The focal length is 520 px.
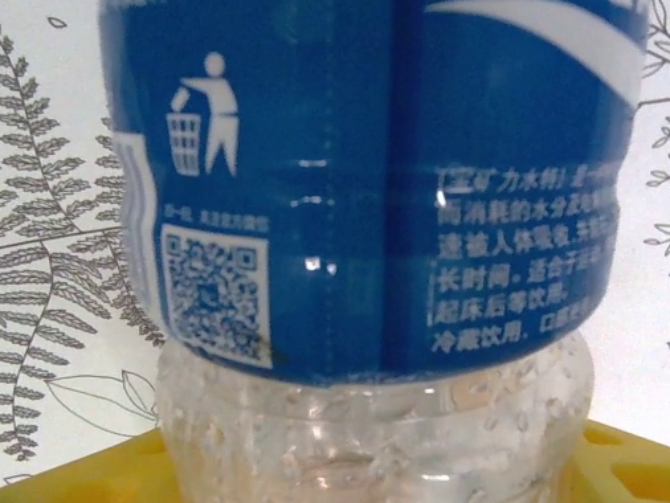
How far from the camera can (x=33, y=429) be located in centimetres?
12.2

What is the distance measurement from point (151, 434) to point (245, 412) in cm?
2.9

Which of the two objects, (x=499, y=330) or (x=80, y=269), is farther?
(x=80, y=269)

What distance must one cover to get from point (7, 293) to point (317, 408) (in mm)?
85

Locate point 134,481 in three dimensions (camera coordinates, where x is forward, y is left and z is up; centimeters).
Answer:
(7.2, 2.8, -3.2)

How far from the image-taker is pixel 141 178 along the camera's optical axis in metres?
0.065

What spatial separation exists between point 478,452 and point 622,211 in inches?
2.67

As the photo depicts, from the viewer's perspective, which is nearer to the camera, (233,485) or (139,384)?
(233,485)

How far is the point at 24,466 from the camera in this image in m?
0.125

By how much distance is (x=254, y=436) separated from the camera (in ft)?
0.219

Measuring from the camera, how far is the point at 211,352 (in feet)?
0.211

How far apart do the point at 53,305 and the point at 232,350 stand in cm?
7.1

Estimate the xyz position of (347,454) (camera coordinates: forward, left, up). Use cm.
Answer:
(6.4, -0.2, -2.5)

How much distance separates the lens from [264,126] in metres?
0.055

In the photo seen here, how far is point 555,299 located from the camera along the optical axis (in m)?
0.063

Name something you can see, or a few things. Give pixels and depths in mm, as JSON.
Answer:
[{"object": "blue label", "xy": [375, 204], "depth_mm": 55}]

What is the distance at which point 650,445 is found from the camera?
7.4cm
